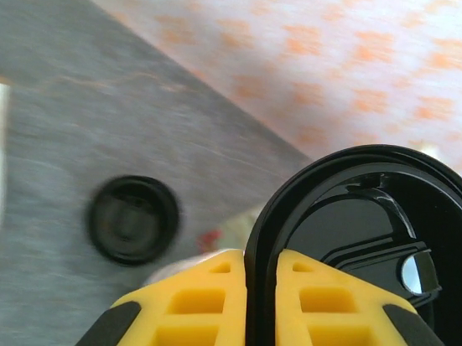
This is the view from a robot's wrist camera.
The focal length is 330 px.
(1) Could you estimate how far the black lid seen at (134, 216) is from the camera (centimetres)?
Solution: 32.7
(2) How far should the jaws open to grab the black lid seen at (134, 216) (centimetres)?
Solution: 8.7
